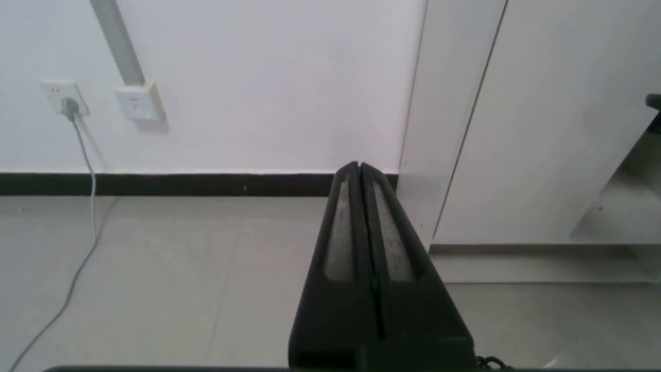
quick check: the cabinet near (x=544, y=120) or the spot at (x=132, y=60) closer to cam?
cabinet near (x=544, y=120)
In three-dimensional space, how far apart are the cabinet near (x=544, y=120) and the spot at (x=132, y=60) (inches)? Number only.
28.9
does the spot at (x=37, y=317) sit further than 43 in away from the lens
no
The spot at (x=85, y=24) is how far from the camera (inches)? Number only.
25.1
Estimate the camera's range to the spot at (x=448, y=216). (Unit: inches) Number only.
23.3
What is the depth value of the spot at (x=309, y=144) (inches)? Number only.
32.0
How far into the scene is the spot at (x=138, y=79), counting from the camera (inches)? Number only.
27.3
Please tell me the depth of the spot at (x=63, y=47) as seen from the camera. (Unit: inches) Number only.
26.1
